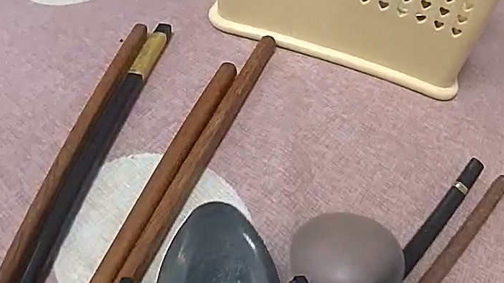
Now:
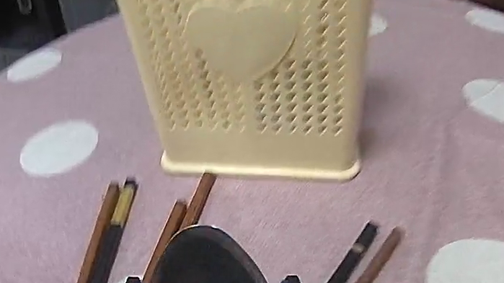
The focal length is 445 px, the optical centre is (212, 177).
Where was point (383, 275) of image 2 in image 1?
[483, 231]
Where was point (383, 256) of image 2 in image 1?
[488, 207]
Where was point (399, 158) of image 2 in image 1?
[497, 95]
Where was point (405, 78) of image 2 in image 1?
[498, 14]
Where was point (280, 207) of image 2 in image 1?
[361, 107]
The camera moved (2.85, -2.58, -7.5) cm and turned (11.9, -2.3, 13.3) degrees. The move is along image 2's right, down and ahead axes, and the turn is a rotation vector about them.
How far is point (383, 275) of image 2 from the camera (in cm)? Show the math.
Match in image 1: (483, 231)
Lens distortion: too large to triangulate
Depth ≈ 21.6 cm
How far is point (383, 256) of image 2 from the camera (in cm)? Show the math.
Match in image 1: (488, 207)
Lens distortion: too large to triangulate
Depth ≈ 22.0 cm
